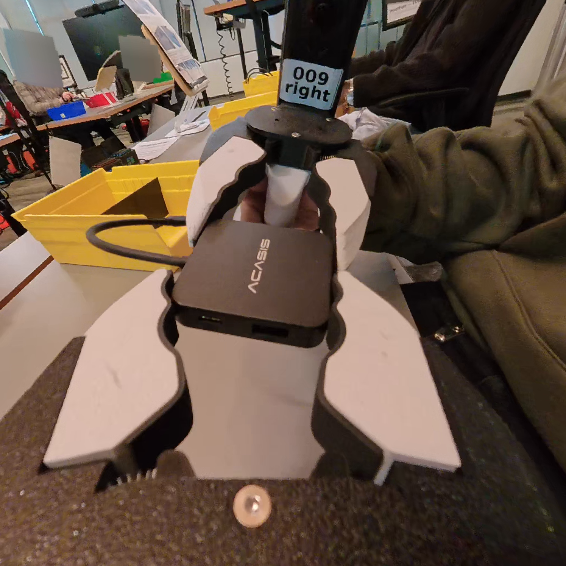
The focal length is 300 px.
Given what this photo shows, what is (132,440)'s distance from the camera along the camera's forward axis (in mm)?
58

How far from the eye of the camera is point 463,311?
32.4 centimetres

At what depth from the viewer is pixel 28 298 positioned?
0.45 metres

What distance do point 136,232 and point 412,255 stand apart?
1.148ft

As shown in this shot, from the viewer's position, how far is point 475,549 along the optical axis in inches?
1.81

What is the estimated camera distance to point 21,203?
3.26m

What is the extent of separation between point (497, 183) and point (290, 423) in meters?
0.29

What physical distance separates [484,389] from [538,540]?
0.27 metres

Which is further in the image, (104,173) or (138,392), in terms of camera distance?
(104,173)

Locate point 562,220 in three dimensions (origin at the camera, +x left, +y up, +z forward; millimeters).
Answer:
(-208, 46, 257)

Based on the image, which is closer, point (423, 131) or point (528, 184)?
point (528, 184)

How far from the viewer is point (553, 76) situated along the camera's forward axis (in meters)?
3.05

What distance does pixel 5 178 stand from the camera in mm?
4171

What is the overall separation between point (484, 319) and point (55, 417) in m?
0.31

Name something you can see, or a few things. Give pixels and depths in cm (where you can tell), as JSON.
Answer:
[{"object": "flat black switch box", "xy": [253, 279], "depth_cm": 11.9}, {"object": "yellow bin", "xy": [80, 224]}]

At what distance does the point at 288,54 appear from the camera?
20.3 cm

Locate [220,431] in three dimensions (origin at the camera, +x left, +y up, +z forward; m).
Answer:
(0.056, -0.127, 0.250)

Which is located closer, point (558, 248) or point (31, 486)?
point (31, 486)
